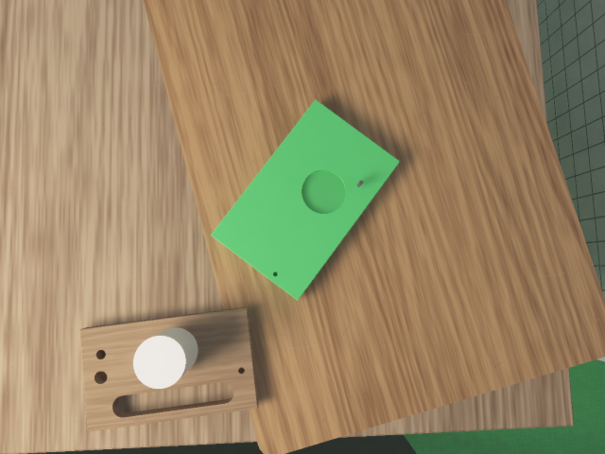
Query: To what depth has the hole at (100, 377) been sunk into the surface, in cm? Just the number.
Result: 1.1
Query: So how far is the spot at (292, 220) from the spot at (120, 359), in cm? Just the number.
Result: 20.7
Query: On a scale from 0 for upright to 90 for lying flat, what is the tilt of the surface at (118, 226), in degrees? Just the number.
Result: 90
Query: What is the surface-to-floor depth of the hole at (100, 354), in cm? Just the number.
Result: 1.3
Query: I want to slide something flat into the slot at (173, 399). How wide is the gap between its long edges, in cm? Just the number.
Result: 2.0
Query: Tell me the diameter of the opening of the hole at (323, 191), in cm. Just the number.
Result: 4.4
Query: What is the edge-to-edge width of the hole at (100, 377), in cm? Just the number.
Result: 1.2
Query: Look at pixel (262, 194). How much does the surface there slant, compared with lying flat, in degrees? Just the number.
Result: 0
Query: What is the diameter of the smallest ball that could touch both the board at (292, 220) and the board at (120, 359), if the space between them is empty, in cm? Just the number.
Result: 3.5
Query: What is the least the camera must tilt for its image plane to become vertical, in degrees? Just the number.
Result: 84
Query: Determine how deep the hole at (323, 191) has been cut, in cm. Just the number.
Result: 0.4
